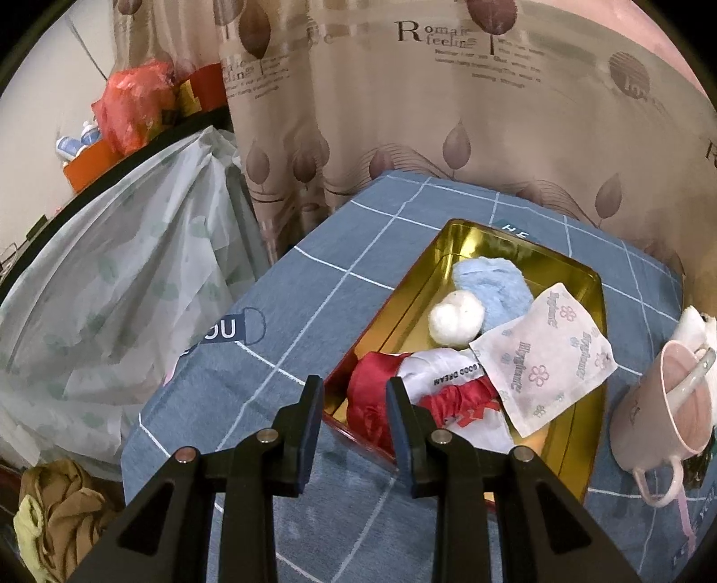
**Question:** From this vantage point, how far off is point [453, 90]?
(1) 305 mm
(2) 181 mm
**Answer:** (1) 305 mm

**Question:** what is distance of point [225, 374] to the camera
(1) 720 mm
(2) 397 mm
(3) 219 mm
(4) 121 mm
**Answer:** (3) 219 mm

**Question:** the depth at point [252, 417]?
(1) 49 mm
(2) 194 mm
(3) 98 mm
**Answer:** (2) 194 mm

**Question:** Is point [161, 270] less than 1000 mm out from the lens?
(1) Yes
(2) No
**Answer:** (1) Yes

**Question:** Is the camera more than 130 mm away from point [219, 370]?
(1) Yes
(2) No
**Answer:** (1) Yes

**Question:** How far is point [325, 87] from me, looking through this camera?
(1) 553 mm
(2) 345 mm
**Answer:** (2) 345 mm

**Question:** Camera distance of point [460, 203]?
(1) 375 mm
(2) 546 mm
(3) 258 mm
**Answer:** (1) 375 mm

